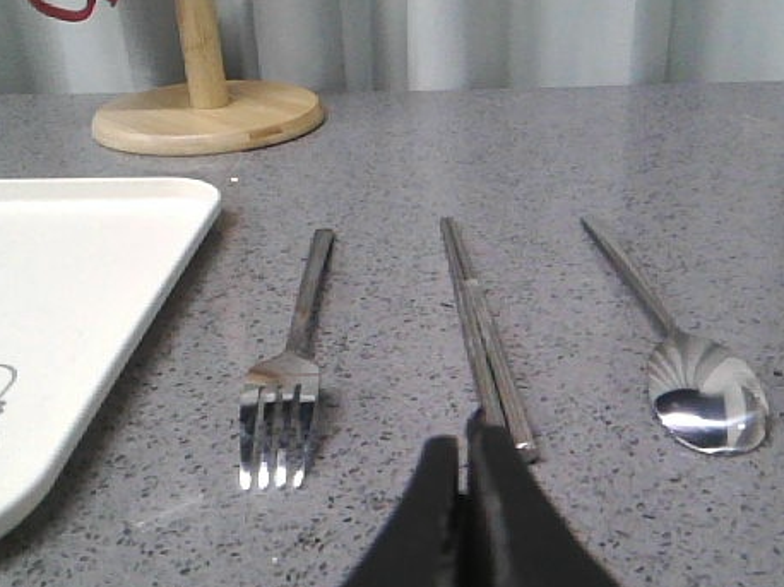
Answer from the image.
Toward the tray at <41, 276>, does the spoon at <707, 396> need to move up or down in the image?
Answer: Up.
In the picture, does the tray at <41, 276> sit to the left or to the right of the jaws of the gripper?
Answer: Left.
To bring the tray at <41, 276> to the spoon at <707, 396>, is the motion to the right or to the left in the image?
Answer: Right.
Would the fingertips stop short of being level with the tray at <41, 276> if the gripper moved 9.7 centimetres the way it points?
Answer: Yes.
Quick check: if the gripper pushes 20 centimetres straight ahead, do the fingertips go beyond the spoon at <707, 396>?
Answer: Yes.
